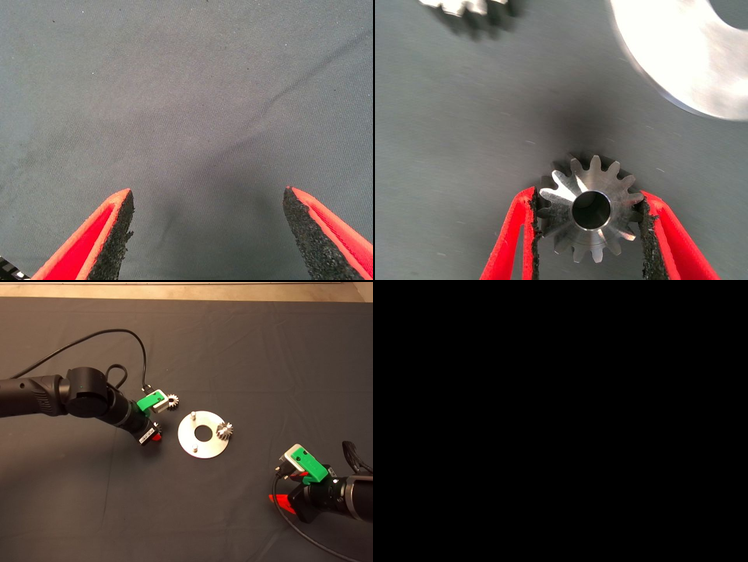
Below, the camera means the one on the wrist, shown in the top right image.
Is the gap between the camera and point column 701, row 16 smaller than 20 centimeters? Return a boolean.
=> true
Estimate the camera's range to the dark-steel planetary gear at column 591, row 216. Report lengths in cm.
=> 9.2 centimeters
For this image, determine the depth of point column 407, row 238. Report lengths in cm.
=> 10.4 centimeters
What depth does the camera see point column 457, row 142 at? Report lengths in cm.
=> 10.4 centimeters
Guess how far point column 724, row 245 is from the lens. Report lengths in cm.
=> 12.2 centimeters
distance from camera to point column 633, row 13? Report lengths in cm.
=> 10.4 centimeters
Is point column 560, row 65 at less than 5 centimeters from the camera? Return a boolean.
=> false
